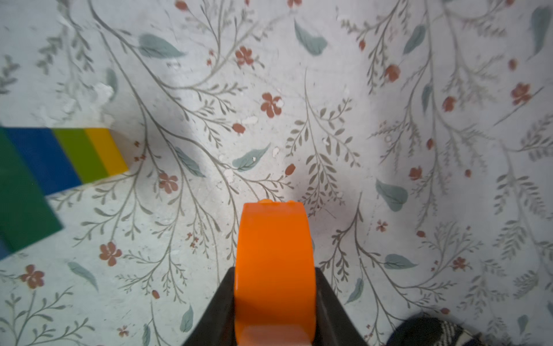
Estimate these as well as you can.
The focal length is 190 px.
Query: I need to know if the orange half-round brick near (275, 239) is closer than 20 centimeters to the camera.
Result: Yes
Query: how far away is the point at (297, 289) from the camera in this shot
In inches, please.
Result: That's 3.0 inches.
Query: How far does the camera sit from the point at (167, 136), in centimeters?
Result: About 14.3 centimeters from the camera.
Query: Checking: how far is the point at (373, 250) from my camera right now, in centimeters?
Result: Roughly 17.1 centimeters from the viewpoint.
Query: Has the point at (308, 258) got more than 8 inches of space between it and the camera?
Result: No
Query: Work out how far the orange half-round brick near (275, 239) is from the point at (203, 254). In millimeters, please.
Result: 105 millimeters or so.
